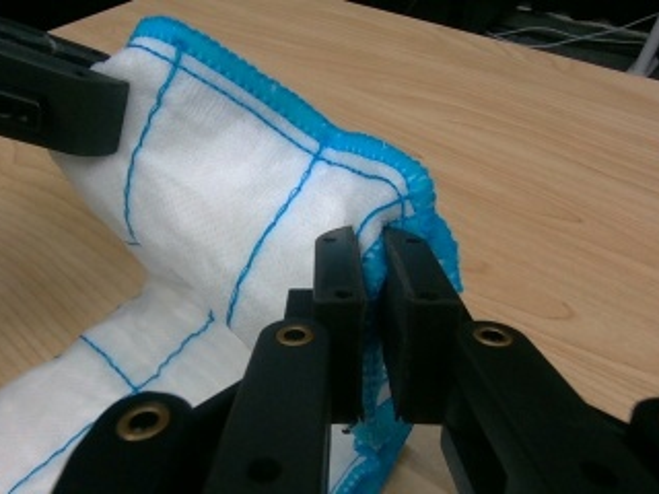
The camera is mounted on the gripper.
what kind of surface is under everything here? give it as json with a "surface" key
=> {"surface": "light wood-grain tabletop"}
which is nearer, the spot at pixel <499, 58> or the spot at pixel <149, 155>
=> the spot at pixel <149, 155>
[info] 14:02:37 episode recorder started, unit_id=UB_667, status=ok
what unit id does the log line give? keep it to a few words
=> it's UB_667
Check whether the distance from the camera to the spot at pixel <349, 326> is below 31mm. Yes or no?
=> no
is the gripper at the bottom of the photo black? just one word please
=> yes
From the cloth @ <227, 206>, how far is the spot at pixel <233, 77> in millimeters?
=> around 33mm
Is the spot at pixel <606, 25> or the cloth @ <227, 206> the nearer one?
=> the cloth @ <227, 206>
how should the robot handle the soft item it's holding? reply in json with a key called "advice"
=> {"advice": "keep a gentle but firm pinch on the edge and move slowly so the fabric doesn't slip or get pulled out of shape"}
